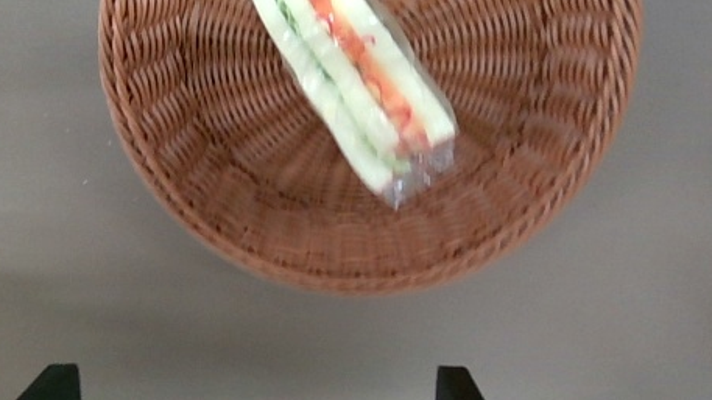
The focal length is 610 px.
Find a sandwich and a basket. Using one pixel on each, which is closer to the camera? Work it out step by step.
Sandwich: pixel (351, 56), depth: about 29.2 cm
Basket: pixel (178, 189), depth: about 36.9 cm
Compare the depths: 29.2 < 36.9
Answer: sandwich
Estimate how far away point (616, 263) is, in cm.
43.8
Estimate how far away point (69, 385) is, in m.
0.141
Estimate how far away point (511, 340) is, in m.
0.467
